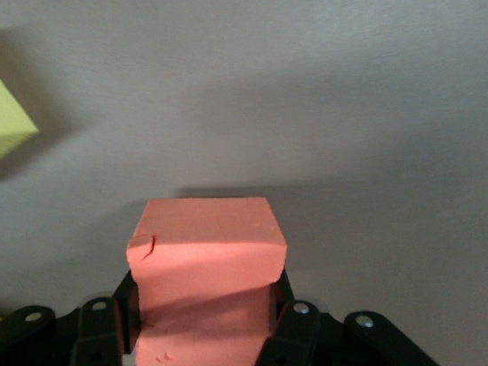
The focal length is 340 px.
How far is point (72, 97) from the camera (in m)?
0.194
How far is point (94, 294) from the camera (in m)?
0.215
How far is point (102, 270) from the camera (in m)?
0.213
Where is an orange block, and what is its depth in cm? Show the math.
Pixel: (206, 256)
Edge pixels: (136, 281), (274, 281)
Size in pixels = 274 - 136 = 138 px
Actual size ≈ 5.4 cm
Distance = focal length * actual size / size in pixels = 340 * 5.4 / 138 = 13.3 cm
